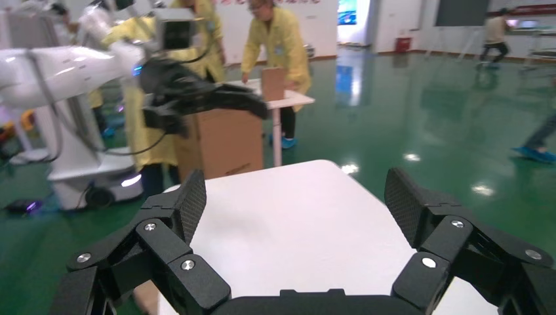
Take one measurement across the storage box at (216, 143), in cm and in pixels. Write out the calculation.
Real span ≈ 44.6 cm
Endpoints: (175, 146), (261, 141)
Span in pixels = √((261 - 175)² + (146 - 141)²) = 86 px
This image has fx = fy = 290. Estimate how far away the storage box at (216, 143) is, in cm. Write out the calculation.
Distance = focal length · real span / span in pixels = 290 · 44.6 / 86 = 150.4 cm
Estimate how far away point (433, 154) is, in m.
2.45
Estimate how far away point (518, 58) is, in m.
4.71
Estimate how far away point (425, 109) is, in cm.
337.2
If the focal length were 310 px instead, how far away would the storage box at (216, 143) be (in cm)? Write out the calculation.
Distance = focal length · real span / span in pixels = 310 · 44.6 / 86 = 160.8 cm
